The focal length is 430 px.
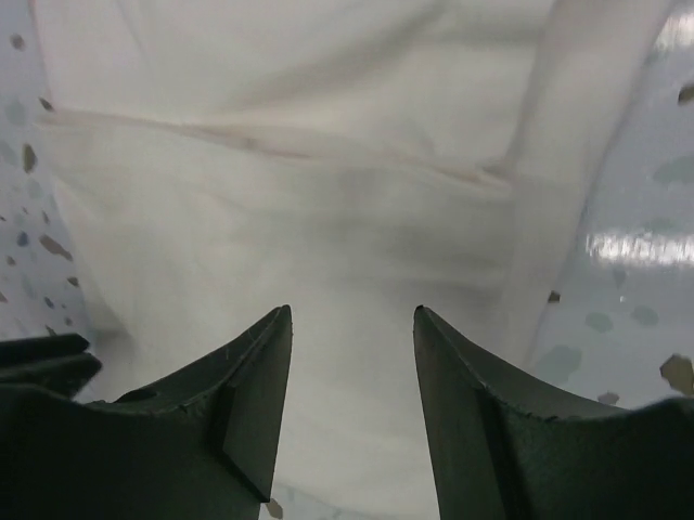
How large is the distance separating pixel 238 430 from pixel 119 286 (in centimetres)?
23.9

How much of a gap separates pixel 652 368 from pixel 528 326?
50 millimetres

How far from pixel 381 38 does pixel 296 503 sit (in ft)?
0.923

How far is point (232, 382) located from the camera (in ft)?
0.271

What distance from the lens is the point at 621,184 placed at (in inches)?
6.09

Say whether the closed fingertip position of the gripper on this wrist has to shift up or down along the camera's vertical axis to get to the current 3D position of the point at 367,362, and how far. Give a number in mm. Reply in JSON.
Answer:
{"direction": "down", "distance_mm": 32}

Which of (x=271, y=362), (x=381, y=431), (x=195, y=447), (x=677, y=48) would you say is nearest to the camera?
(x=195, y=447)

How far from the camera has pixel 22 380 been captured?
220 mm

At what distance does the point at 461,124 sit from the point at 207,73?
4.88 inches

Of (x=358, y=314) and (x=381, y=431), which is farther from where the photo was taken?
(x=381, y=431)

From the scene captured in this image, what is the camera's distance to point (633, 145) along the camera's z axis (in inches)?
5.89

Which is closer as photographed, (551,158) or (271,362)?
(271,362)

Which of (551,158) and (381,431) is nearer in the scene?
(551,158)

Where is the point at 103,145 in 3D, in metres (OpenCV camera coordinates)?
(-0.146, -0.070, 0.244)

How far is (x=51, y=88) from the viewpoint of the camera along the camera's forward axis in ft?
0.802

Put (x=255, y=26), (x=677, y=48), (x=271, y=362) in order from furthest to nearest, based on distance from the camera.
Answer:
(x=255, y=26), (x=677, y=48), (x=271, y=362)

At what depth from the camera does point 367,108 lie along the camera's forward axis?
181 millimetres

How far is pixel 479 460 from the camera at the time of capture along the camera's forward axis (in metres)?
0.073

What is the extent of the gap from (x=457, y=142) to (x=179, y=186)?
15.1 cm

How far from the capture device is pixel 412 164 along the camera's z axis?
0.181 m

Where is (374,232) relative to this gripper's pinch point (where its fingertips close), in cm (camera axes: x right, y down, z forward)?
(1.0, -3.4, 4.9)

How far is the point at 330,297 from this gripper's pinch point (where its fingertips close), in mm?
71

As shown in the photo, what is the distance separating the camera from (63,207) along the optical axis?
0.905ft

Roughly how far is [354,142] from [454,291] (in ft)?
0.264

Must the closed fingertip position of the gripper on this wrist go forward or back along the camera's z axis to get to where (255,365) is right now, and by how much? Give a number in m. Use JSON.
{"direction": "back", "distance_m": 0.054}

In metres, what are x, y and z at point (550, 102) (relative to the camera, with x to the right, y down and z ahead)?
(0.071, -0.060, 0.155)

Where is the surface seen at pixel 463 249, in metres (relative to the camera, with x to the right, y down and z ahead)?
(0.047, -0.007, 0.185)
